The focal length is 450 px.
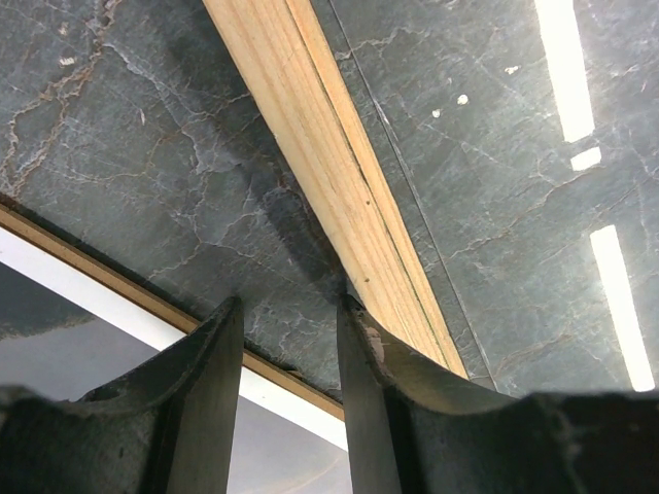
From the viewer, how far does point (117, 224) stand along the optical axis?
130mm

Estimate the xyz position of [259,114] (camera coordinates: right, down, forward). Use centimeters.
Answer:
(-1.9, -3.5, 11.8)

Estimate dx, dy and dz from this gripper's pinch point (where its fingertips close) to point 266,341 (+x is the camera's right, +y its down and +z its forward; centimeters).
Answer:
(-0.9, 1.4, 0.8)

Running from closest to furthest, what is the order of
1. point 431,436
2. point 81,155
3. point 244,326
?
point 431,436, point 81,155, point 244,326

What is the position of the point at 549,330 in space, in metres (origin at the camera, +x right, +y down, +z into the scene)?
(0.078, 0.030, 0.166)

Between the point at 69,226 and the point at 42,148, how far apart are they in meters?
0.025

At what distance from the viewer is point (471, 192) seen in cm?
13.5

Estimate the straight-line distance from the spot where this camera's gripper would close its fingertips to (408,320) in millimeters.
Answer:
42

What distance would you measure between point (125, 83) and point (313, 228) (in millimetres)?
65

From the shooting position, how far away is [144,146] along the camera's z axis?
4.67 inches

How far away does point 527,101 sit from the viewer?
0.123 metres

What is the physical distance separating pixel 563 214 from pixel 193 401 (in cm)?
12.2

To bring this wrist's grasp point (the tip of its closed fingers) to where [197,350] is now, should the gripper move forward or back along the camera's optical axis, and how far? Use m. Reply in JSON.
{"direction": "back", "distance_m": 0.055}

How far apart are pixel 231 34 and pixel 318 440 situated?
0.152 metres

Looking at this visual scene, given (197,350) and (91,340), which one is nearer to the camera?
(197,350)

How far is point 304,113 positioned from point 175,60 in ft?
0.115

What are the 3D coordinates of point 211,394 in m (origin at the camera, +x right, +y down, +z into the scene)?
(-0.024, 0.030, 0.087)

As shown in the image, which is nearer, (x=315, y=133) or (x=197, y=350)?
(x=197, y=350)

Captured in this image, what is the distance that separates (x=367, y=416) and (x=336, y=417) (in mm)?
93

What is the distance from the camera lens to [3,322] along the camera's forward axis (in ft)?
0.455

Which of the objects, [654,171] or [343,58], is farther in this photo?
[654,171]

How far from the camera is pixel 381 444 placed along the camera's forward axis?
2.90 inches

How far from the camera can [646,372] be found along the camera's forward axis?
0.181 m

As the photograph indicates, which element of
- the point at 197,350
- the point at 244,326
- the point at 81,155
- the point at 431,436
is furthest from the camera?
the point at 244,326

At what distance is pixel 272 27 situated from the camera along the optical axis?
0.349 feet

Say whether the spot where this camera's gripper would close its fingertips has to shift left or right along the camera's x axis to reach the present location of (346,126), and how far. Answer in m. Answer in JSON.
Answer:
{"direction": "right", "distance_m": 0.018}

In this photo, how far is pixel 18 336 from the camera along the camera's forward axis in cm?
14.2
